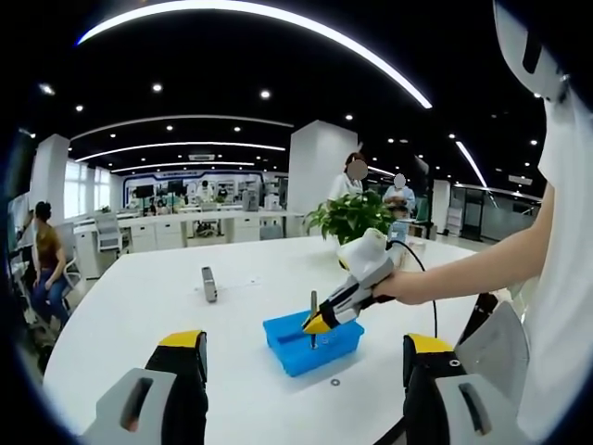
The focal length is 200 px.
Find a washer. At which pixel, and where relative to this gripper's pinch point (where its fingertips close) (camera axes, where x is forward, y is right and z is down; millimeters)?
(334, 382), offset (148, 40, 179)

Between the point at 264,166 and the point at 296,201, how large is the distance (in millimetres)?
2439

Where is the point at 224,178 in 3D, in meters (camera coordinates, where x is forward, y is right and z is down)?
(5.111, -2.409, -1.794)

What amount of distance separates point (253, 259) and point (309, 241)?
475 millimetres

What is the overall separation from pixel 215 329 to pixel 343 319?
0.956ft

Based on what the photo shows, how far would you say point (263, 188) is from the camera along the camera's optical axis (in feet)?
16.337

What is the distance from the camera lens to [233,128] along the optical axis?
3.691 m

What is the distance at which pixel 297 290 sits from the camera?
1.978 feet

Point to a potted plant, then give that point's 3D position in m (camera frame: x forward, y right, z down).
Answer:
(350, 216), at (0.759, 0.170, -0.094)

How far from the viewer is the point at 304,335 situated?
1.275 ft

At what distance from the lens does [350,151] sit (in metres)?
3.262

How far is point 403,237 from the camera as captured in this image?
0.811 m

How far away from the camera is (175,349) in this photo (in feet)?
0.227

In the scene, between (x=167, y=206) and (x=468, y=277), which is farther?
(x=167, y=206)

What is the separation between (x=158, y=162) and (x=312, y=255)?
19.723 feet

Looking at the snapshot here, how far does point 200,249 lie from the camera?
956 mm

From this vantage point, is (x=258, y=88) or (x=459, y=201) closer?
(x=258, y=88)

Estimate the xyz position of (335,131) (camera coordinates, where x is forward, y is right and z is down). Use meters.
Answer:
(3.041, 0.494, -1.923)

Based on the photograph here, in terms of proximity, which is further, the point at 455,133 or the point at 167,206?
the point at 167,206
